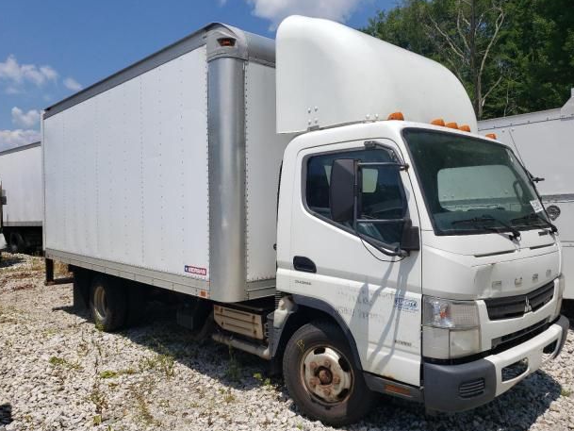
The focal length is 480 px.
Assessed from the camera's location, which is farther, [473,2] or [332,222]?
[473,2]

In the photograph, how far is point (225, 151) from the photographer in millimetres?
4511

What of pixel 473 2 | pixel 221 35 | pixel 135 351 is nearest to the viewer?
pixel 221 35

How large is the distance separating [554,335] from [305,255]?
2111mm

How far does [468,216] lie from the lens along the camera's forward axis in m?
3.46

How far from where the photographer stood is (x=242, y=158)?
4.55 m

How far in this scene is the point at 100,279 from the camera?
7340mm

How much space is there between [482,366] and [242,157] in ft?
8.75

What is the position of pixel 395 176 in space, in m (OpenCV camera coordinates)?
(0.78, -0.28, 3.50)

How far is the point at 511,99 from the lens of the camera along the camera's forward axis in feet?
83.0

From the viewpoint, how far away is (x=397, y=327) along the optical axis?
11.3ft

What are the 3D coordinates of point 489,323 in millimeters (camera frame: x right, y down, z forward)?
(1377, 736, 3279)

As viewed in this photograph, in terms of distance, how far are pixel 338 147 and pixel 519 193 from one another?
1620 mm

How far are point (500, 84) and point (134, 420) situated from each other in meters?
26.9

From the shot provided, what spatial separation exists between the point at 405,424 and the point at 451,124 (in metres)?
2.58

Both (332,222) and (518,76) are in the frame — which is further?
(518,76)

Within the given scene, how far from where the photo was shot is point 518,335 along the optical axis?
3.58 m

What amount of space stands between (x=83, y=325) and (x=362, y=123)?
6004mm

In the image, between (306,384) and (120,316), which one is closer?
(306,384)

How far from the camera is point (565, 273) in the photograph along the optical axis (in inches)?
250

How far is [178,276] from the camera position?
513 centimetres

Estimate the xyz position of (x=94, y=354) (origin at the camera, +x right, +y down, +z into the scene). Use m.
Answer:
(-2.49, 1.80, 6.28)

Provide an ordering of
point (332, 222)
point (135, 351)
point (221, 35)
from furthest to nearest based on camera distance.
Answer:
point (135, 351), point (221, 35), point (332, 222)
